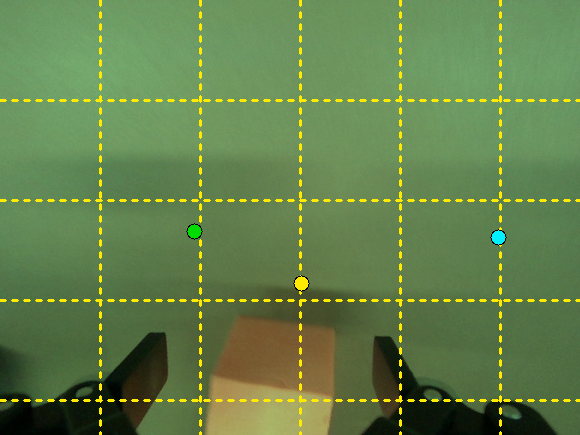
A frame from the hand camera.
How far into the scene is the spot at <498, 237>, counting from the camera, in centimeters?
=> About 19.2 centimeters
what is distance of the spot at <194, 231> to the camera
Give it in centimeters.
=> About 21.2 centimeters
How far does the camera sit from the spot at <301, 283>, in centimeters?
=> About 21.3 centimeters
